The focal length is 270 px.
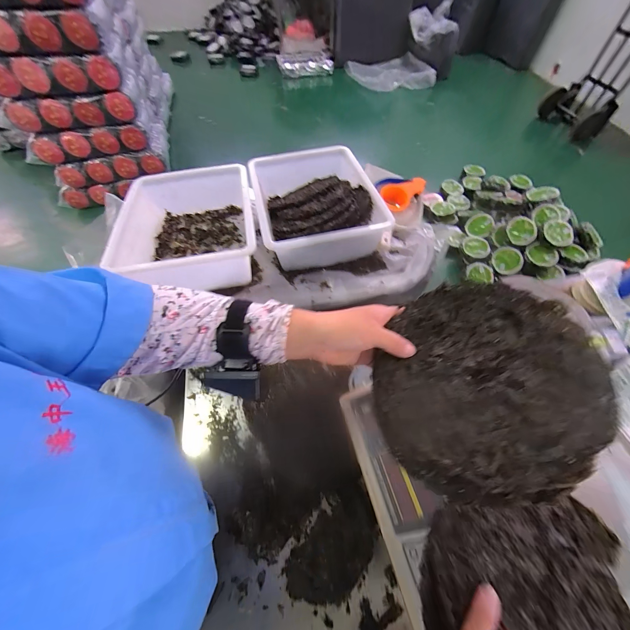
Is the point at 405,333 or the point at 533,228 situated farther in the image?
the point at 533,228

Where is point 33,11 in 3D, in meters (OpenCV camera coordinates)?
(-1.458, -1.573, 1.409)

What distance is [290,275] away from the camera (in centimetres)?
63.5

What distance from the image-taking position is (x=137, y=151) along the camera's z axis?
1.959 metres

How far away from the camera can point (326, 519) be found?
1.765 ft

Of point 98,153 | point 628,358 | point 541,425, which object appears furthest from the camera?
point 98,153

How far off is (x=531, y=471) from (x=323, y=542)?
17.89 inches

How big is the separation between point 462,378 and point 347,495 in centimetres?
42.2

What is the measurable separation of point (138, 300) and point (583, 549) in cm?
51.3

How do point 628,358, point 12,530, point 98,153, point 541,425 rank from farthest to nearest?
point 98,153 → point 628,358 → point 541,425 → point 12,530

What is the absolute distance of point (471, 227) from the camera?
1.895m

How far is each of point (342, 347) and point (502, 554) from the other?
0.828ft

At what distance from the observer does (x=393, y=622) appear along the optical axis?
466 millimetres

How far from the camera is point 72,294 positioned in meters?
0.233

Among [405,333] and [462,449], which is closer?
[462,449]

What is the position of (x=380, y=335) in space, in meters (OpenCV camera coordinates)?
(0.070, 0.022, 0.289)

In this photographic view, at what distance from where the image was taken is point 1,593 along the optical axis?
14.1 cm

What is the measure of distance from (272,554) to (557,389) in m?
0.556

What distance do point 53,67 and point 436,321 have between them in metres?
2.438

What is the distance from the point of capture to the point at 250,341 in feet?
0.940

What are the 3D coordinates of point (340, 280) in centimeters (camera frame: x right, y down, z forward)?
(6.1, -8.1, 64.4)

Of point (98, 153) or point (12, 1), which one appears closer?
point (12, 1)

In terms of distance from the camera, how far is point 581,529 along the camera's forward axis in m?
0.285
